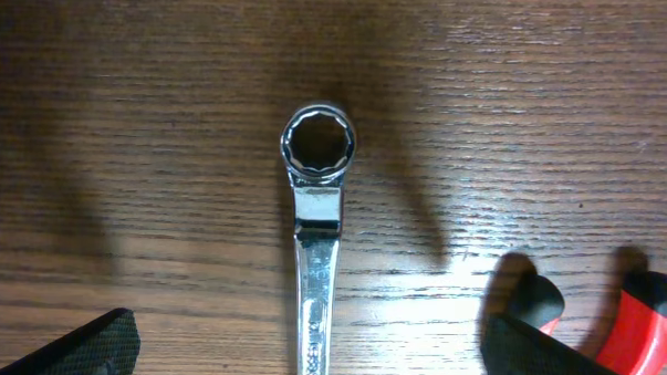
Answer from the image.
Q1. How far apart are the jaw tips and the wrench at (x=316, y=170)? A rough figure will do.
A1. approx. 4cm

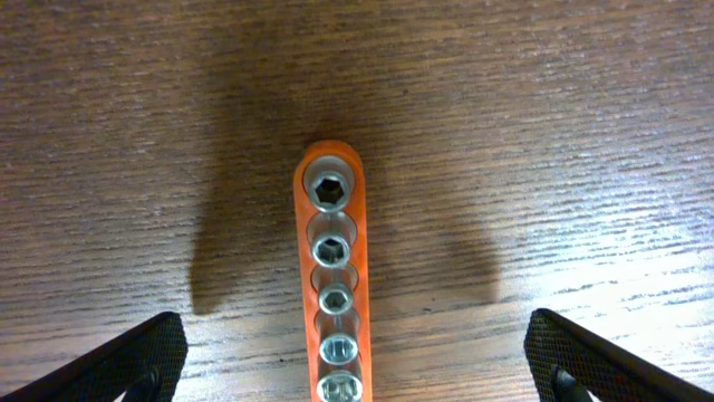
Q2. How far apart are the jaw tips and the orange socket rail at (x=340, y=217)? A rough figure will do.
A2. approx. 3cm

